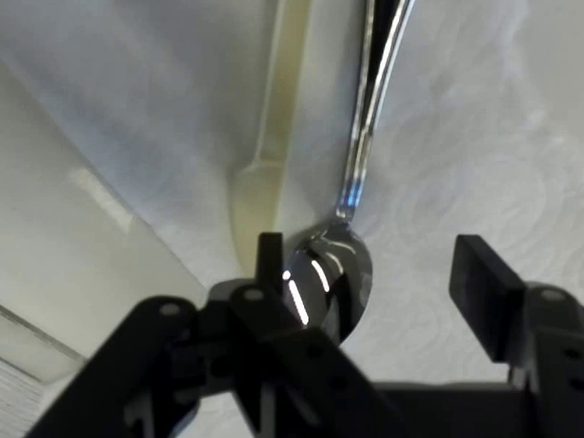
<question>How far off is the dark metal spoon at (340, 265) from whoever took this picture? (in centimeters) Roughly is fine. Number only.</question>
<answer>19</answer>
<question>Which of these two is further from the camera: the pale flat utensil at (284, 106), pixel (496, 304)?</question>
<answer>pale flat utensil at (284, 106)</answer>
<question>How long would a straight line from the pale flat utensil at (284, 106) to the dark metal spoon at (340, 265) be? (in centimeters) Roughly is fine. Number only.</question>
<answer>6</answer>
